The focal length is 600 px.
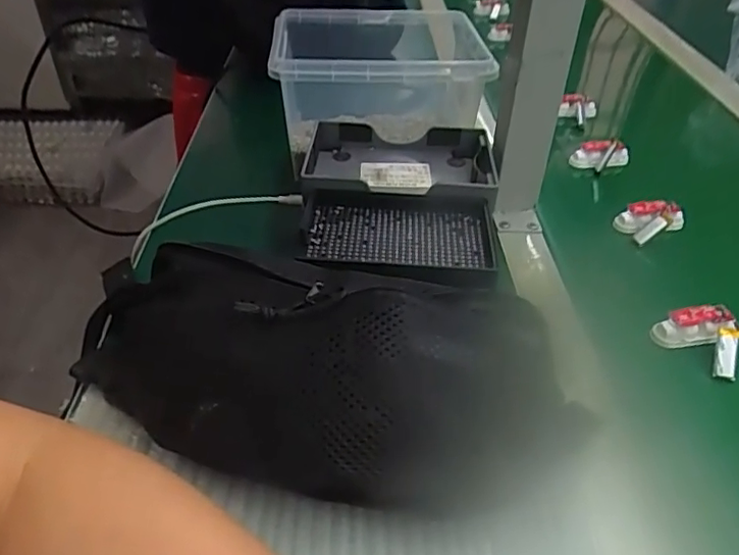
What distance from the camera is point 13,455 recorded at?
0.250 m

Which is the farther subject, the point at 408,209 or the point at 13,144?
the point at 13,144

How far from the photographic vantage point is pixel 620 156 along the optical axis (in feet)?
2.013

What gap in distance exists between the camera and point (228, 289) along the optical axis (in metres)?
0.333

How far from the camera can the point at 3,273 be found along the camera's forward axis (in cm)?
164.3

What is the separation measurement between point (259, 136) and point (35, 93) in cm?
201.8

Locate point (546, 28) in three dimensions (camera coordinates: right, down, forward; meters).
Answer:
(0.132, -0.185, 0.443)

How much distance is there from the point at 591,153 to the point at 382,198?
28.2 cm

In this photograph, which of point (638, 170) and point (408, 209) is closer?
point (408, 209)

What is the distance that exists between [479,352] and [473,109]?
289mm

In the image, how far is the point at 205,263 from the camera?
357 mm

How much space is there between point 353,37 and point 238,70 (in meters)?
0.146

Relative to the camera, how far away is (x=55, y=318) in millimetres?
1605

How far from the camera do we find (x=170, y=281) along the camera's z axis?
36.6 centimetres

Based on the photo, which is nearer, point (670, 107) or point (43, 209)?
point (670, 107)

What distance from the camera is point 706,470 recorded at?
0.827 m

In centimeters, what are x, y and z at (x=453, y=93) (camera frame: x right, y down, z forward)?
(7.5, -16.5, 53.6)

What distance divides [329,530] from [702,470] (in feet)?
2.381

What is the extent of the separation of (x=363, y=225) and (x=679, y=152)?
751 mm

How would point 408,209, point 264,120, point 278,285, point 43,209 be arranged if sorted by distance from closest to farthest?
1. point 278,285
2. point 408,209
3. point 264,120
4. point 43,209

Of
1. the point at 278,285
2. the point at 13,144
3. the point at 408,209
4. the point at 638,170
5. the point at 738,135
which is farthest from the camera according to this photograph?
the point at 13,144

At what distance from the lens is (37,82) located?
87.57 inches

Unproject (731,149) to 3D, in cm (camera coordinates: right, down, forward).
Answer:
(54.0, -19.1, 89.1)
